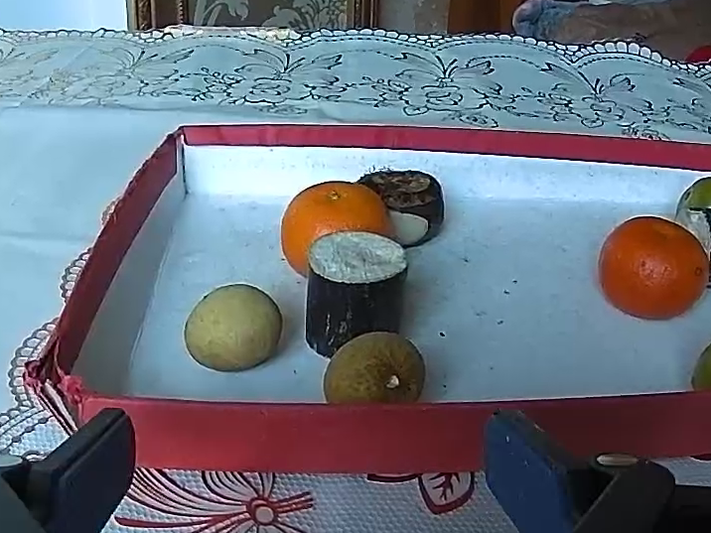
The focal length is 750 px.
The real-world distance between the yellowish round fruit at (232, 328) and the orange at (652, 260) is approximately 6 in.
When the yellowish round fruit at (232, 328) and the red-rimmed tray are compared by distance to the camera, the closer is the yellowish round fruit.
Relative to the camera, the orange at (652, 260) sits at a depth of 10 in.
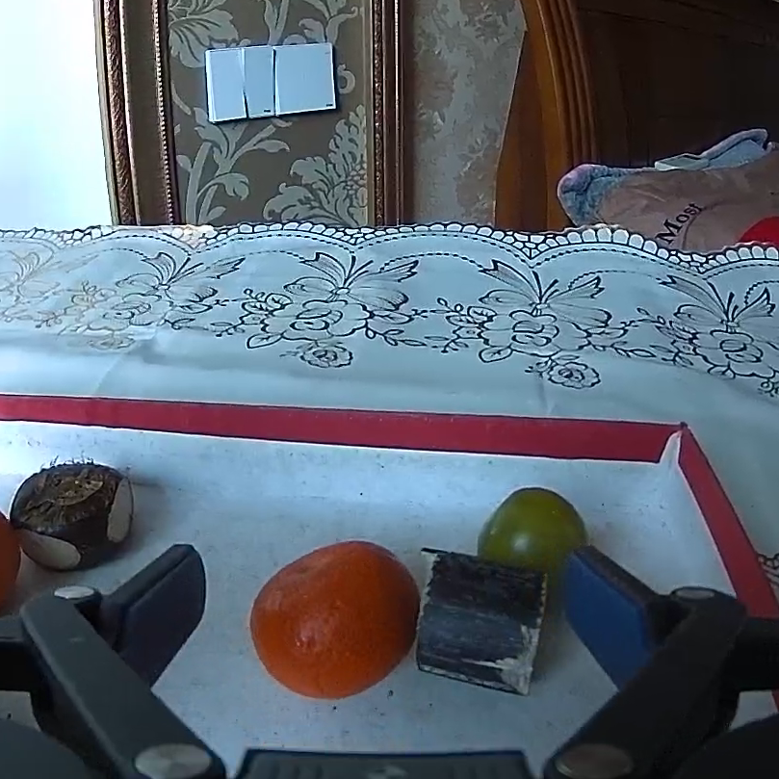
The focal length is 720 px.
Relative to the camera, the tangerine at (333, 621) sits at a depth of 6 in.
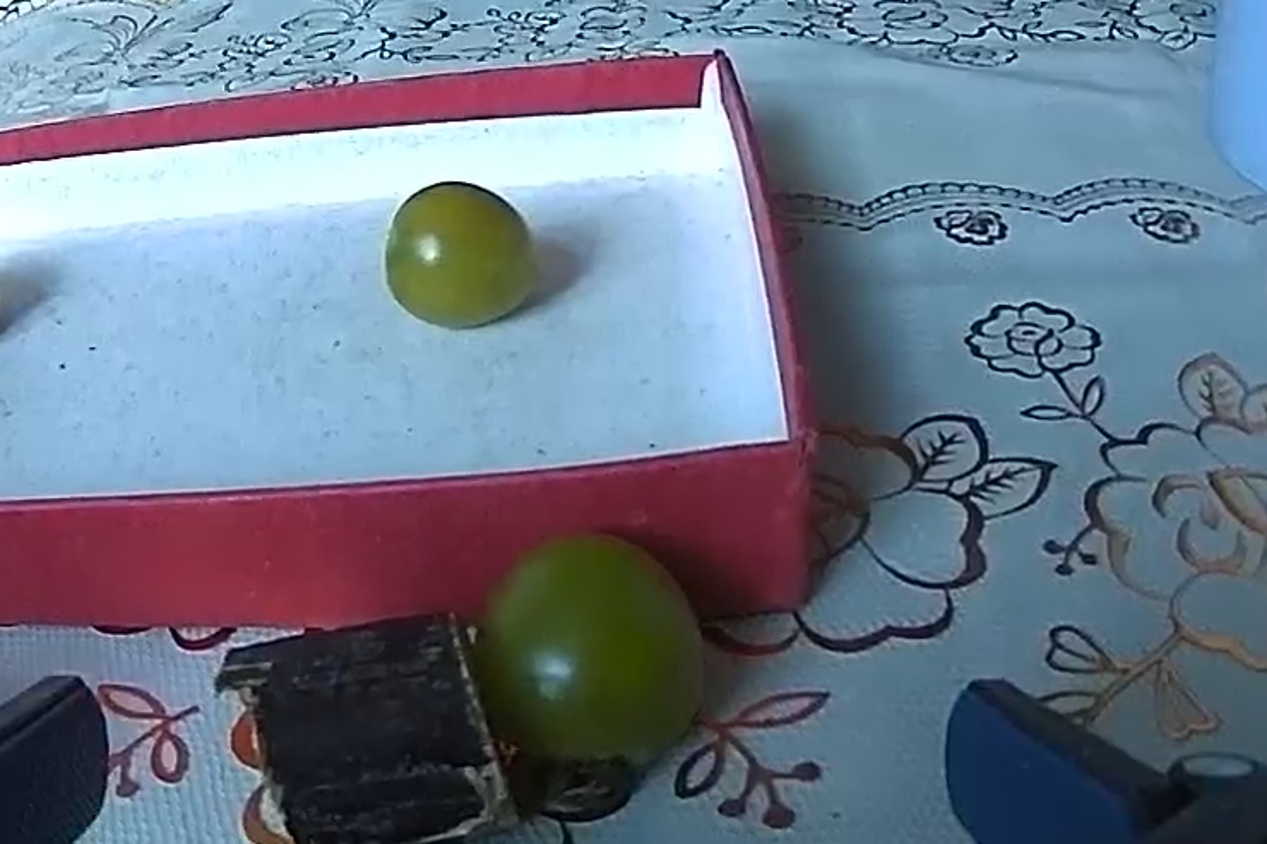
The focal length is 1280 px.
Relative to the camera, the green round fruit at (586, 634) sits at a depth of 7 in.
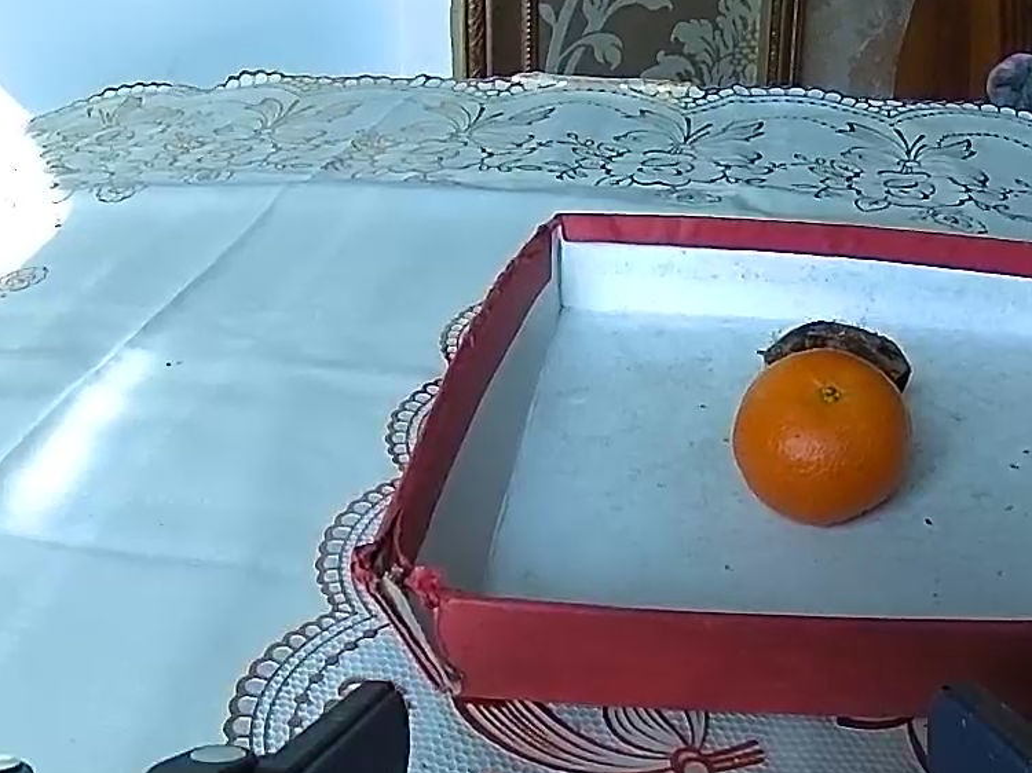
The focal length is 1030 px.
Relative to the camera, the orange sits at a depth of 9 in.
